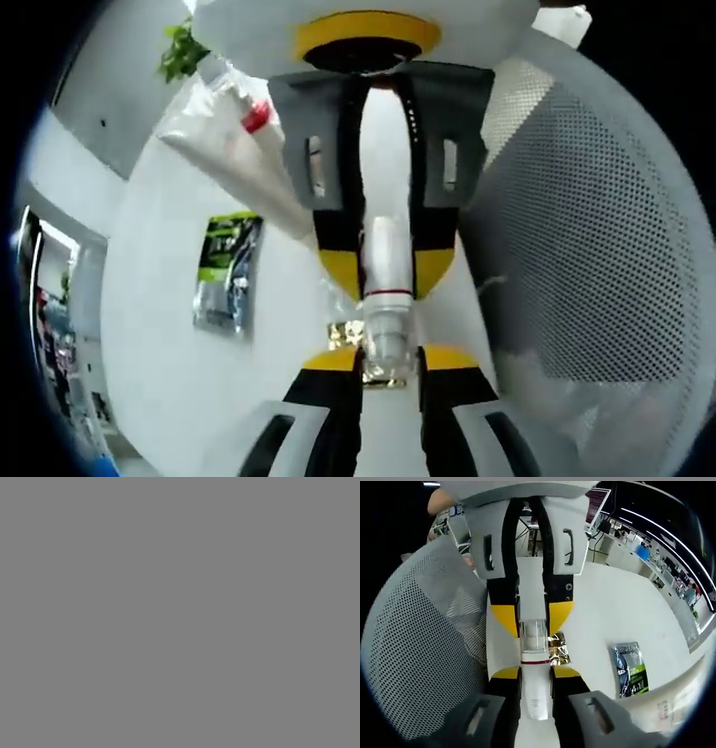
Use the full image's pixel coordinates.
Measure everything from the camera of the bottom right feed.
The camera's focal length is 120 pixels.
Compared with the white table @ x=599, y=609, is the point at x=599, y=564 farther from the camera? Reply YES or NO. YES.
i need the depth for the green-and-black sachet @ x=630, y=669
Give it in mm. About 170 millimetres.
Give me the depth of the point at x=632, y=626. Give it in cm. Roughly 25.1 centimetres from the viewpoint.
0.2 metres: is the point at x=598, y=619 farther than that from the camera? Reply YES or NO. YES.
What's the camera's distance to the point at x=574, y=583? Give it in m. I'd estimate 0.322 metres.
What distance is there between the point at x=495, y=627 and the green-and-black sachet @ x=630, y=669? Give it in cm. Estimated: 28.9 centimetres.
